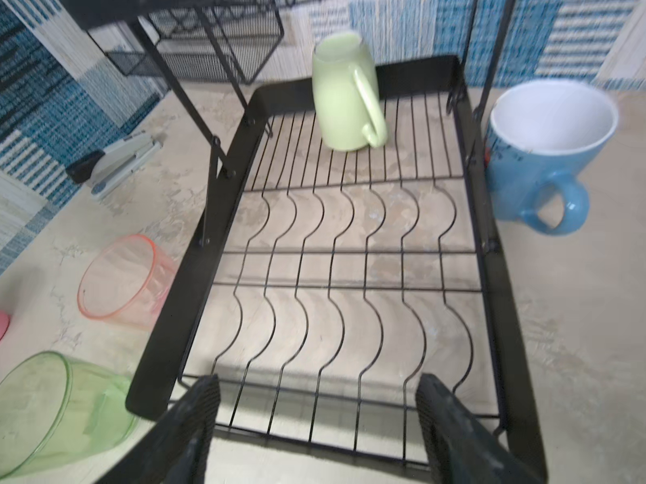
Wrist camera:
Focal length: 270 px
[request] Is the target, the light blue mug, left or right of where the fingers are?
[reply] Right.
[request] Going by the picture from the wrist, should the gripper shift up or shift down to point at the light blue mug?
[reply] Up.
[request] Give the depth of the light blue mug relative to the camera. A rough figure will do.
[reply] 8 in.
